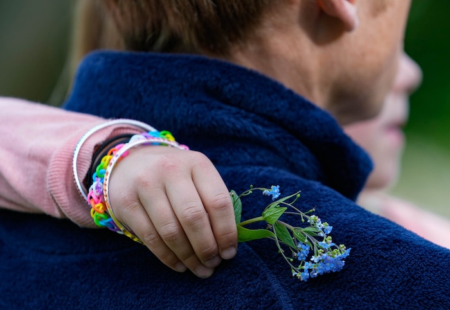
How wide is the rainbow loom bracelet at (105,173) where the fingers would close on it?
About 59 millimetres, judging by the image.
